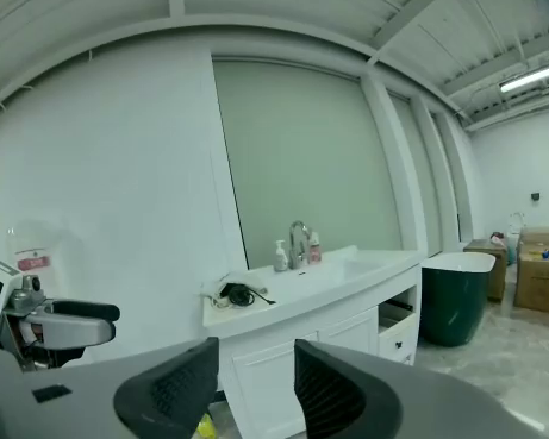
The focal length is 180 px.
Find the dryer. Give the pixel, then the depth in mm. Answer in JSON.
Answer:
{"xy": [236, 295], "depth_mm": 569}

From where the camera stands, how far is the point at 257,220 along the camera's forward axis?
1140 mm

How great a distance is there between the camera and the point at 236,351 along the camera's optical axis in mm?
416

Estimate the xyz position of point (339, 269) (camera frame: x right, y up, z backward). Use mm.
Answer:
(383, -279, -989)

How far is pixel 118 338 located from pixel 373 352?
130.3 centimetres

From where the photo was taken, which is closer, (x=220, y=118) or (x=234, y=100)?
(x=220, y=118)

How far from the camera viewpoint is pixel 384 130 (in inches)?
65.78

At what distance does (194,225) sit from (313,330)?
738mm

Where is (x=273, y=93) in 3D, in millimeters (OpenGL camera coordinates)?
(10, 1024, -1348)

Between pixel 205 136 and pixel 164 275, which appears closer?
pixel 164 275

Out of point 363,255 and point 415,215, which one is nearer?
point 363,255

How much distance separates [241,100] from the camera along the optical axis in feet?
4.044

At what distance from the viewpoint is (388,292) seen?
25.11 inches

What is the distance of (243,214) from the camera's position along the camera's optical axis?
3.657 feet

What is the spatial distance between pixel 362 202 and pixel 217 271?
1.265m

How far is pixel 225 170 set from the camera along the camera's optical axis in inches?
38.17

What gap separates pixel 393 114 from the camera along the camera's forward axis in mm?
1638

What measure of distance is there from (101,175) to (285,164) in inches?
45.19
